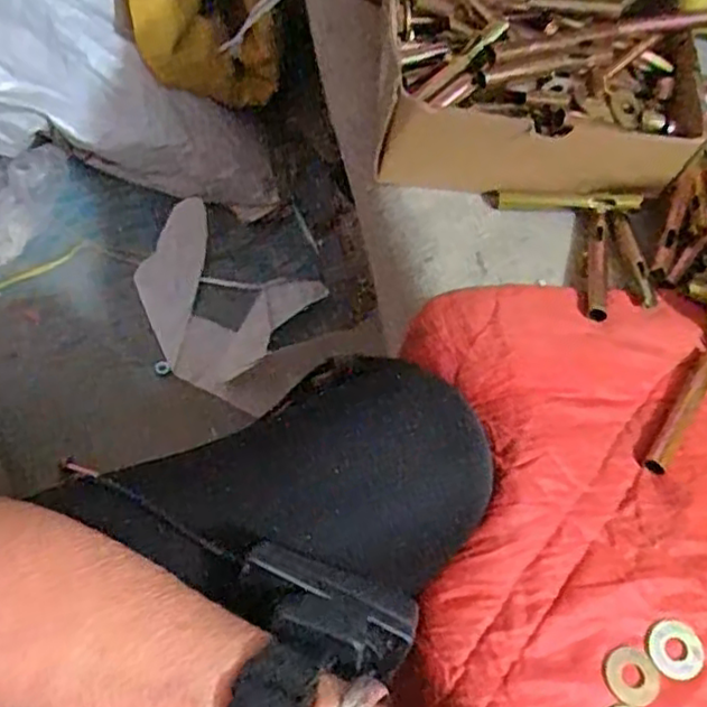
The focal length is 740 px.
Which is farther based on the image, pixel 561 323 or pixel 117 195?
pixel 117 195

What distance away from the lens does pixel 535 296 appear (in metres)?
0.444

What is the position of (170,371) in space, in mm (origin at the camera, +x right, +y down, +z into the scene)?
(-219, 21, 877)

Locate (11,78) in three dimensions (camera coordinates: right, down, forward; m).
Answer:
(-0.416, -0.335, 0.880)

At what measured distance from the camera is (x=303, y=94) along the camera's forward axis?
990 millimetres

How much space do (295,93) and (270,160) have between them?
0.093 meters

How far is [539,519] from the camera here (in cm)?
36.3

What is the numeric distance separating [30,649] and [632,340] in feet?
1.138

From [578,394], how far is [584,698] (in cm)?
15.0

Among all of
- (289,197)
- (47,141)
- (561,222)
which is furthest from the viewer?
(289,197)

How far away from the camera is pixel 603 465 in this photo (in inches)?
15.46

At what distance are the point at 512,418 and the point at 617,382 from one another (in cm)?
7.3

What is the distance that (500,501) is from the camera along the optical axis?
36.3 cm

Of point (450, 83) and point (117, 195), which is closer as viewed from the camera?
point (450, 83)

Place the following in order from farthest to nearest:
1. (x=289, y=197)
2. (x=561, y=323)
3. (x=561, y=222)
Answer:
(x=289, y=197) → (x=561, y=222) → (x=561, y=323)

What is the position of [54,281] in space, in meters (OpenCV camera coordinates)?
(-0.383, -0.092, 0.927)

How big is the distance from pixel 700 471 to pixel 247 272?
0.686 m

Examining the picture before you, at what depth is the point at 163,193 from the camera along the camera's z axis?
980mm

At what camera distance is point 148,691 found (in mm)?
245

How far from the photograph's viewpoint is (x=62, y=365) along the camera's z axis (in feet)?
2.853

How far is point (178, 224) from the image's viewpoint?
95.8cm

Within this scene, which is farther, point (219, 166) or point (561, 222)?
point (219, 166)

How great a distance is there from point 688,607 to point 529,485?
0.089m
